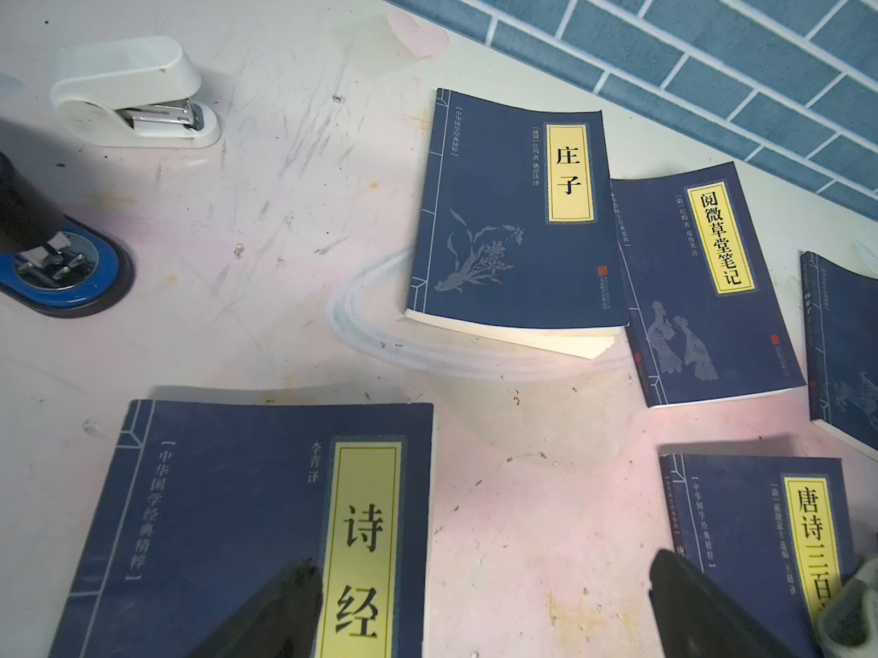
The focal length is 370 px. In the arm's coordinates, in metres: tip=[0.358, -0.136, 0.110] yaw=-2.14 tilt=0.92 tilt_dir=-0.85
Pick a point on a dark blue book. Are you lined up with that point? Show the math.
Dark blue book: at (238, 489)
Spot straight below the gripper: (436, 548)
Gap right in the picture ≈ -0.077 m
Gap up in the picture ≈ 0.021 m
Picture right, in the arm's axes = (cos(yaw), sin(yaw)) = (cos(-2.14), sin(-2.14)) = (-0.539, -0.842)
Picture up, in the arm's axes = (-sin(yaw), cos(yaw)) = (0.842, -0.539)
Move = gap right × picture right + gap up × picture up = -0.077 × (-0.539, -0.842) + 0.021 × (0.842, -0.539) = (0.059, 0.054) m
Target = tip + move = (0.358, -0.136) + (0.059, 0.054) = (0.417, -0.082) m
Length of the move = √(0.059² + 0.054²) = 0.080 m
Lined up (within 0.02 m)? 0.080 ≥ 0.02, so no
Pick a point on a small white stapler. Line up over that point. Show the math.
Small white stapler: at (125, 85)
Spot straight below the gripper: (436, 548)
Gap right in the picture ≈ -0.158 m
Gap up in the picture ≈ 0.189 m
Picture right, in the arm's axes = (cos(yaw), sin(yaw)) = (cos(-2.14), sin(-2.14)) = (-0.539, -0.842)
Picture up, in the arm's axes = (-sin(yaw), cos(yaw)) = (0.842, -0.539)
Move = gap right × picture right + gap up × picture up = -0.158 × (-0.539, -0.842) + 0.189 × (0.842, -0.539) = (0.244, 0.031) m
Target = tip + move = (0.358, -0.136) + (0.244, 0.031) = (0.602, -0.105) m
Length of the move = √(0.244² + 0.031²) = 0.246 m
Lined up to begin with (within 0.02 m)? 0.246 ≥ 0.02, so no
